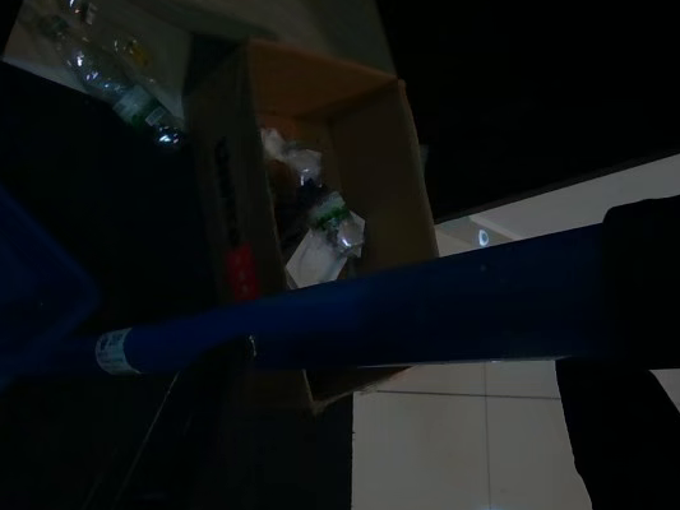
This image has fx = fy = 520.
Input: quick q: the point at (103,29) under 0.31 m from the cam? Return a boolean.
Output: False
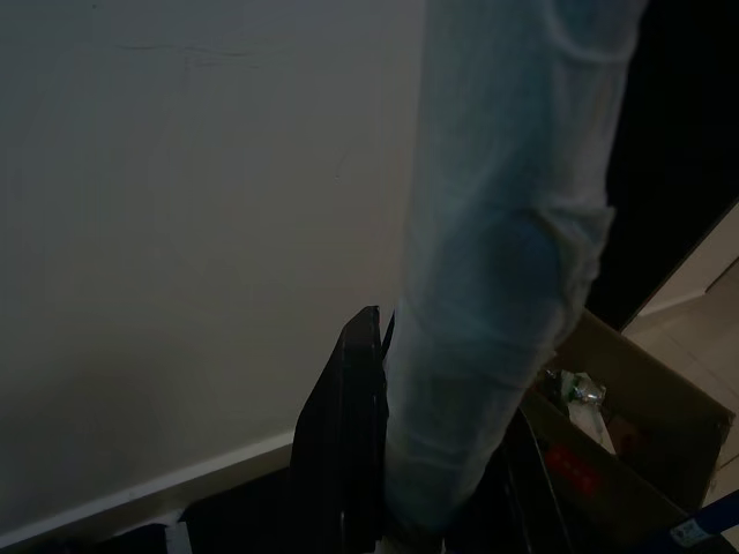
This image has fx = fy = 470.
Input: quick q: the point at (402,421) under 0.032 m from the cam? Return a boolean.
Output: False
